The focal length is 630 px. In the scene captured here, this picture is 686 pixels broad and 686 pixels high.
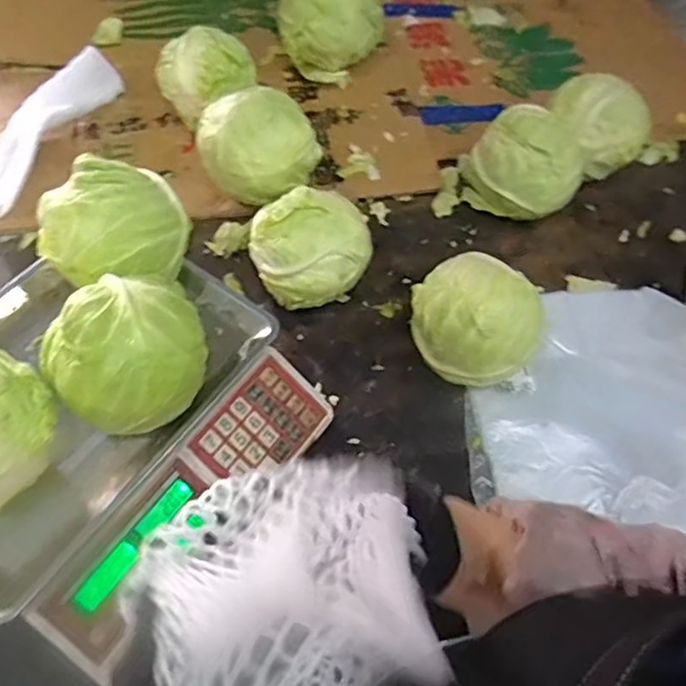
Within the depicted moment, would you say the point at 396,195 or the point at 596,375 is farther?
the point at 396,195

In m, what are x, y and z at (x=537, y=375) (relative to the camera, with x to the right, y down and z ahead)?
(0.225, 0.037, 0.742)

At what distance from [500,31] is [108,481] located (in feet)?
3.378

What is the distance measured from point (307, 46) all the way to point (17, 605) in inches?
31.64

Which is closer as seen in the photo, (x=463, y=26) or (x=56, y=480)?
(x=56, y=480)

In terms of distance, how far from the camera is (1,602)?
473mm

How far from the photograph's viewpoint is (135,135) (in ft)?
2.880

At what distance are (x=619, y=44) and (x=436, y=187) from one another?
1.863 feet

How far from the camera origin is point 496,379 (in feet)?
2.191

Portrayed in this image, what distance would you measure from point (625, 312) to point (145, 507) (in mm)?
616

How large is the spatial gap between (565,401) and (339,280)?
287 mm

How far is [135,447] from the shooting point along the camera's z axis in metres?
0.546

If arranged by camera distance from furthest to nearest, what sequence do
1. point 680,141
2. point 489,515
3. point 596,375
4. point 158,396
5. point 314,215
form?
point 680,141, point 596,375, point 314,215, point 158,396, point 489,515

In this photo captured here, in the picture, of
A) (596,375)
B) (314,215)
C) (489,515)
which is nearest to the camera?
(489,515)

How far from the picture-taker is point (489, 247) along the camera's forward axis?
33.91 inches

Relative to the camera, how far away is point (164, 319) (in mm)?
496

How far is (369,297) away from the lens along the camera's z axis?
2.586 feet

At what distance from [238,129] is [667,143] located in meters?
0.684

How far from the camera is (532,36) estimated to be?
3.748ft

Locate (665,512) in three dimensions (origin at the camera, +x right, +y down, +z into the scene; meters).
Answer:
(0.326, 0.171, 0.655)

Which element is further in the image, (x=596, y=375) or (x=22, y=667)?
(x=596, y=375)

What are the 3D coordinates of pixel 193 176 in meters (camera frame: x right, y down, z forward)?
(-0.205, -0.228, 0.850)

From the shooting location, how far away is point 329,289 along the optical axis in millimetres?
701
